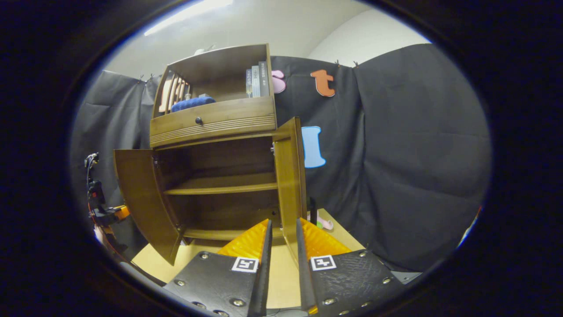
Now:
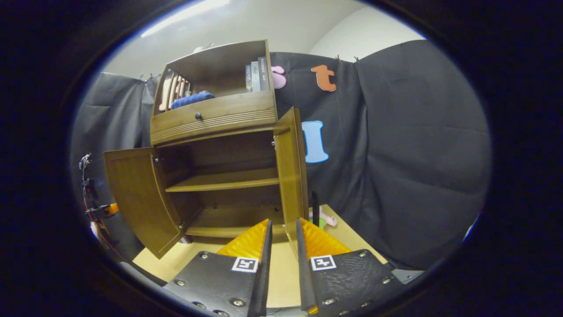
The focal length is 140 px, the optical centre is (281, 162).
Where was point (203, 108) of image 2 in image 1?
[203, 112]
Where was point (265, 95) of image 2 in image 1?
[265, 101]
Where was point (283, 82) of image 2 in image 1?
[282, 87]
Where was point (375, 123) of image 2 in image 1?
[373, 128]
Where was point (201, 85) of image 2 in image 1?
[201, 87]
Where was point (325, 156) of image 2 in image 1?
[322, 161]
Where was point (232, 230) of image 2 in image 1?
[230, 233]
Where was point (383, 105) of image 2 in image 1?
[380, 111]
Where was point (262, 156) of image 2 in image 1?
[261, 161]
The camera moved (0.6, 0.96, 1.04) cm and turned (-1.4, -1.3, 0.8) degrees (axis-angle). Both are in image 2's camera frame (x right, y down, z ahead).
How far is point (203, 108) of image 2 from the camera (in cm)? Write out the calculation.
Match in image 1: (203, 112)
Lens distortion: too large to triangulate
Estimated depth ≈ 41.7 cm
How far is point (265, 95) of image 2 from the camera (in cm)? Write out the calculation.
Match in image 1: (265, 101)
Lens distortion: too large to triangulate
Estimated depth ≈ 44.7 cm
